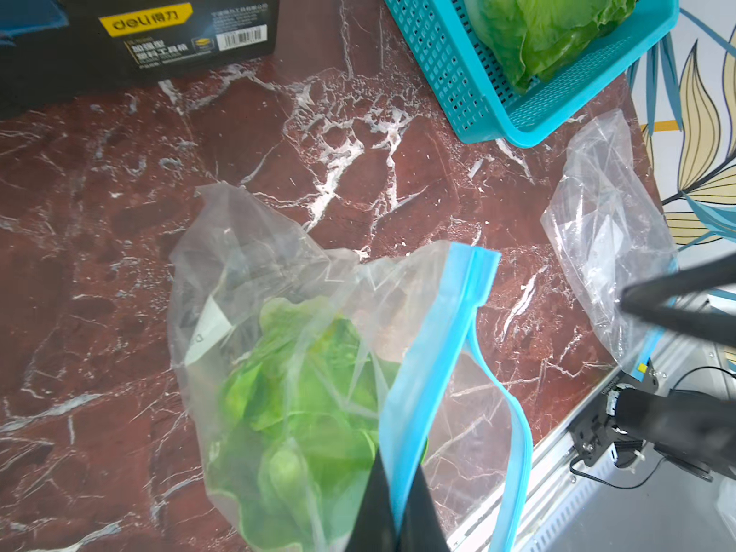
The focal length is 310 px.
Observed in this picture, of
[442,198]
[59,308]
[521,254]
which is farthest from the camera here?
[521,254]

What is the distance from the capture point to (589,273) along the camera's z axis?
440 millimetres

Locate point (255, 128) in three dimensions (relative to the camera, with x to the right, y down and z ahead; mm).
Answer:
(-108, -135, 312)

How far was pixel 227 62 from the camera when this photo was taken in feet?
0.96

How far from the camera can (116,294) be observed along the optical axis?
279 millimetres

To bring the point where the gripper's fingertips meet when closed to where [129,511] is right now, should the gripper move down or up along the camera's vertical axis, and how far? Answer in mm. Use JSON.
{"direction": "down", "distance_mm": 136}

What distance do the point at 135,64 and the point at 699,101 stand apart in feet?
2.43

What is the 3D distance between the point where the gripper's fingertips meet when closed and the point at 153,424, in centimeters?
28.1

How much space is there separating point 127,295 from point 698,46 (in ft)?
2.60

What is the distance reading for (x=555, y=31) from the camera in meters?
0.31

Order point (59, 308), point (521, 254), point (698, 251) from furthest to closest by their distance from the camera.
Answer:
point (698, 251) > point (521, 254) > point (59, 308)

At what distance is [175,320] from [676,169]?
31.09 inches

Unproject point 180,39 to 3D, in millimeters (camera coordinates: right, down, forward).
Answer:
(-140, -168, 246)

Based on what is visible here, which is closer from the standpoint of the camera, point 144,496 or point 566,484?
point 144,496

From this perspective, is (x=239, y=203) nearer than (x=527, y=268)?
Yes

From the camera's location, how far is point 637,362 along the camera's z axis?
0.47m

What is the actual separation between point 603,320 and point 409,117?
0.41 metres

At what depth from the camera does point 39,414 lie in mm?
265

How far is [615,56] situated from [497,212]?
0.21 m

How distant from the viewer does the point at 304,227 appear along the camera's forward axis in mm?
324

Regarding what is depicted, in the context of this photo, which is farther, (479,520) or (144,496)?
(479,520)

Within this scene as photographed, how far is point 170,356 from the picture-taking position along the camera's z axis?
0.29 meters

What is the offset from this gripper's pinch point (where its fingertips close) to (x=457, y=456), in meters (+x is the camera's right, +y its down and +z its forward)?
(0.105, 0.161, 0.283)

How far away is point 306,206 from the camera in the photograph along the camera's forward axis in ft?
1.07

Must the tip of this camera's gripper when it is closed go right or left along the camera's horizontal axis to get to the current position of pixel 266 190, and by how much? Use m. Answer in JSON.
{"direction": "left", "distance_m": 0.107}

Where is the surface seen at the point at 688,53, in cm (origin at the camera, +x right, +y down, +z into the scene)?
(49.9, -32.5, 43.4)

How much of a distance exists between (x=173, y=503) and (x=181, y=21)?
1.196ft
